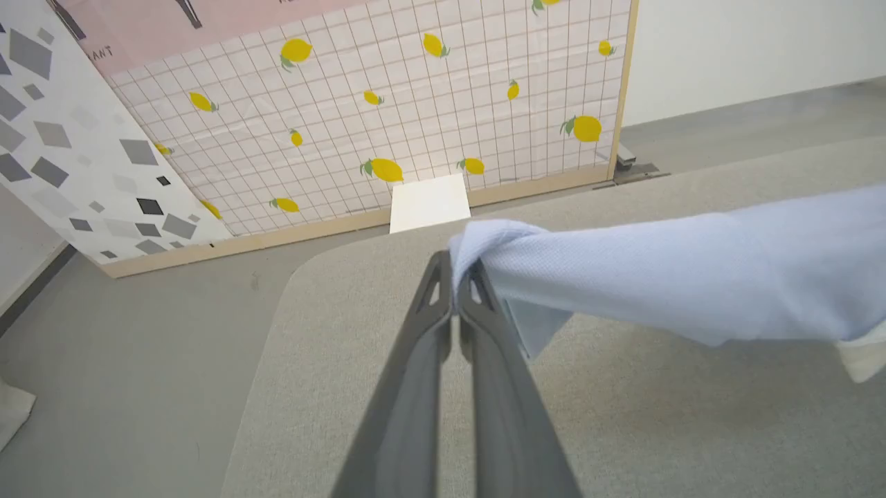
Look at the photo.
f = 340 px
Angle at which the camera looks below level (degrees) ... 46
